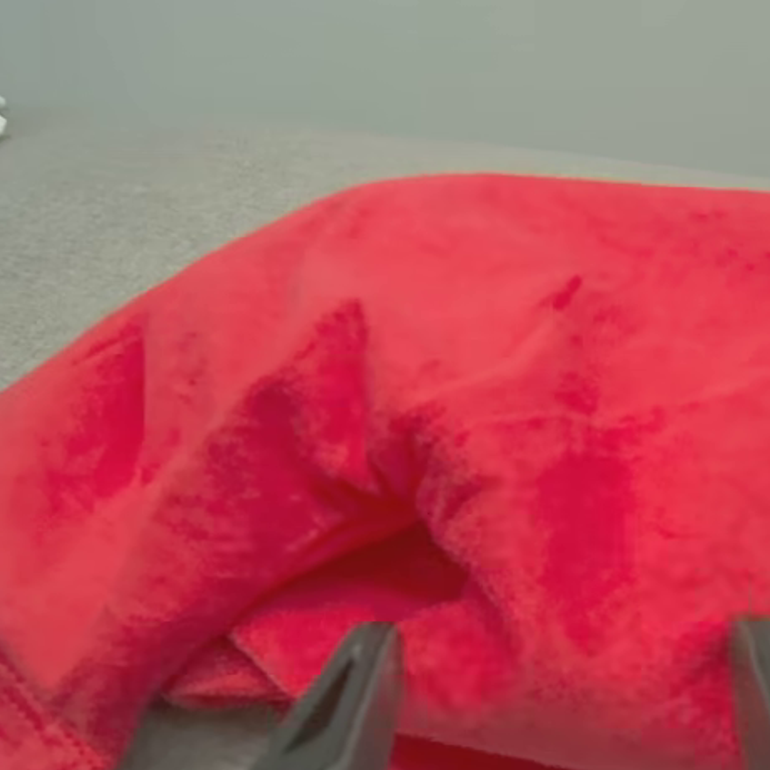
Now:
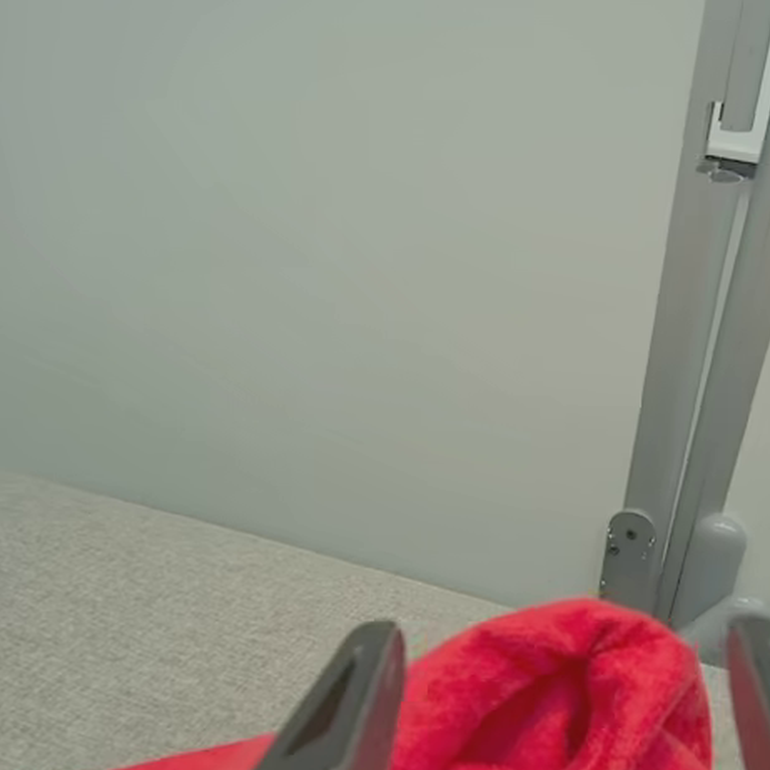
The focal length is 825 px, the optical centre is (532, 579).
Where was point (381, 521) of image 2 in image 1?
hidden
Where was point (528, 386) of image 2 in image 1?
[751, 48]
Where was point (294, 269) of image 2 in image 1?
out of view
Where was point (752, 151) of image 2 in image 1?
out of view
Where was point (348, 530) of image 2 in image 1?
hidden
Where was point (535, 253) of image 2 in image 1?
out of view
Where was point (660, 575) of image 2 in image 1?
out of view
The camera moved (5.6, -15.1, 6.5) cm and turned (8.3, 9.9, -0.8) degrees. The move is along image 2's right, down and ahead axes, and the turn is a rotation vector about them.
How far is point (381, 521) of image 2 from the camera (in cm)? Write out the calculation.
Same point in image 1: hidden, so can't triangulate
Depth by eye: about 68.1 cm
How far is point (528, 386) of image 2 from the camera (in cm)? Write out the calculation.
Same point in image 1: (751, 48)
Lens distortion: too large to triangulate
Depth by eye: about 57.4 cm
